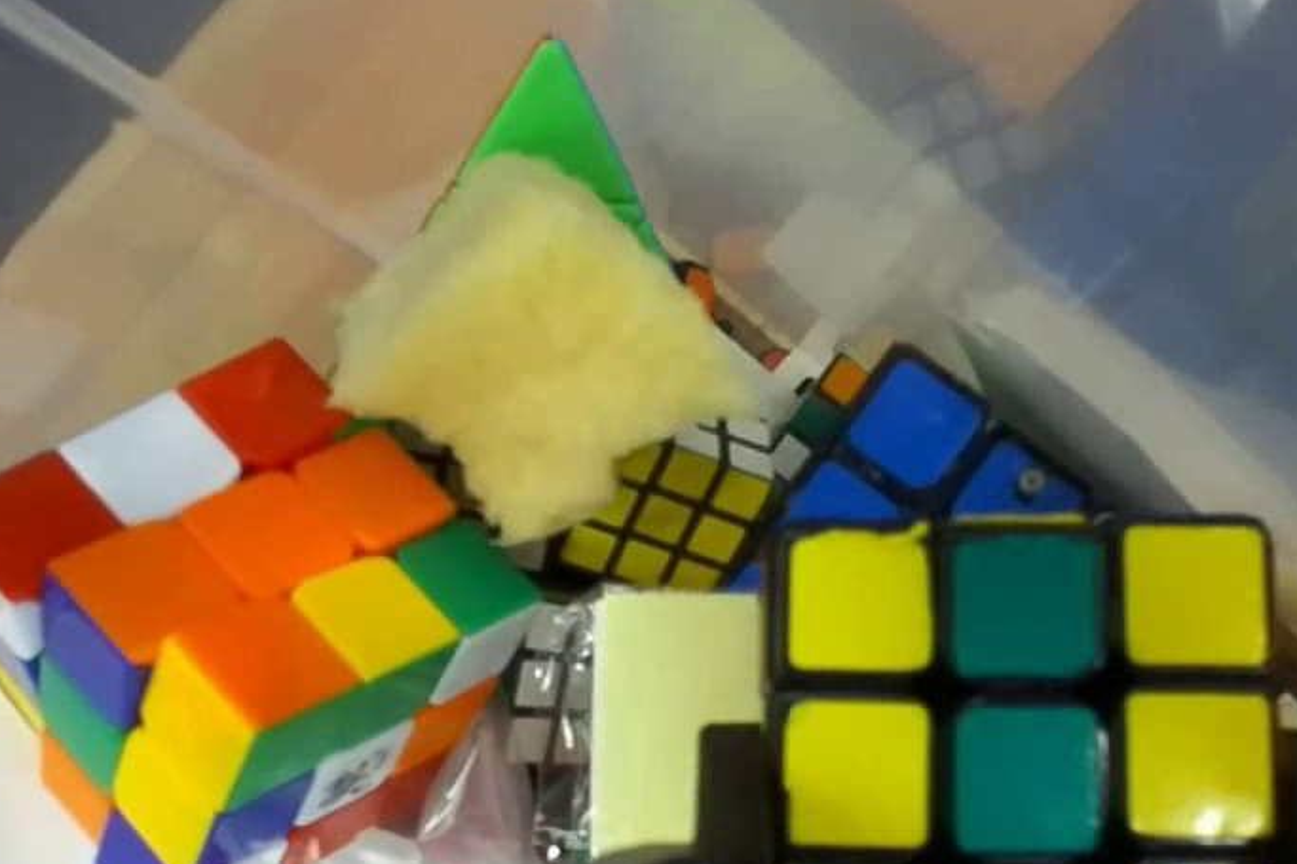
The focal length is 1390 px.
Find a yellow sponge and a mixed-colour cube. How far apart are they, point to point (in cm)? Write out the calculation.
Yellow sponge: at (526, 340), depth ≈ 18.6 cm
Mixed-colour cube: at (1016, 663), depth ≈ 15.2 cm
Gap across the image ≈ 7.3 cm
Depth gap = 18.6 − 15.2 = 3.4 cm
Distance = √(gap across the image² + depth gap²) = √(7.3² + 3.4²) = 8.1 cm
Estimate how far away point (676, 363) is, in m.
0.18
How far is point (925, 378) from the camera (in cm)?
20.2
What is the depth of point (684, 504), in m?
0.23
